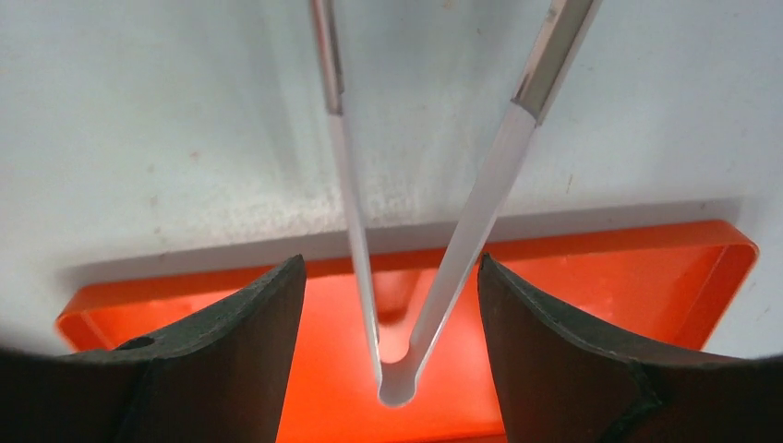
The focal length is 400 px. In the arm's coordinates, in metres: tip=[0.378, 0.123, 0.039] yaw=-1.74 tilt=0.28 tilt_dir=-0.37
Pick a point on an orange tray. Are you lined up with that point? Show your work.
Orange tray: at (654, 277)
Spot straight below the gripper: (387, 222)
Error right in the image ≈ 0.140 m
Error up in the image ≈ -0.043 m
Image right, in the arm's axes = (cos(yaw), sin(yaw)) = (cos(-1.74), sin(-1.74)) = (-0.168, -0.986)
Image up, in the arm's axes = (-sin(yaw), cos(yaw)) = (0.986, -0.168)
Move = error right × image right + error up × image up = 0.140 × (-0.168, -0.986) + (-0.043) × (0.986, -0.168) = (-0.066, -0.131) m
Goal = tip + move = (0.378, 0.123) + (-0.066, -0.131) = (0.312, -0.008) m
Distance to move = √((-0.066)² + (-0.131)²) = 0.147 m
Lined up (within 0.02 m)? 0.147 ≥ 0.02, so no
